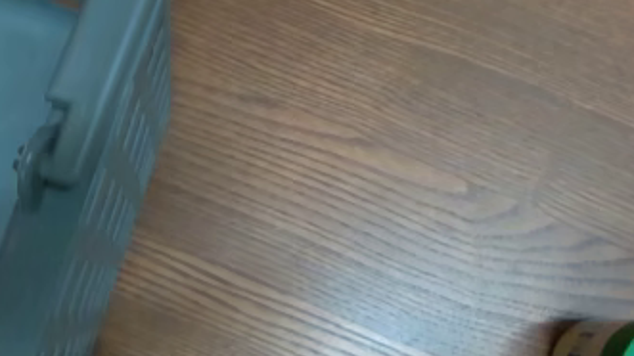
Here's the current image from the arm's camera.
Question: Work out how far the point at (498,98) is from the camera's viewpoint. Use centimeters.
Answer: About 46.4 centimeters.

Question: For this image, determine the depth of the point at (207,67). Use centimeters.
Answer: Roughly 44.7 centimeters from the viewpoint.

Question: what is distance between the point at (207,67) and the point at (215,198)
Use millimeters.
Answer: I'd say 95 millimeters.

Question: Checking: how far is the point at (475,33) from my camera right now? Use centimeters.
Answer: It's roughly 47.4 centimeters from the lens.

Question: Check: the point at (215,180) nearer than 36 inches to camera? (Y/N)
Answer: Y

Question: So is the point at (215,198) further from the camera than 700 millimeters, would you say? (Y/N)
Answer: N

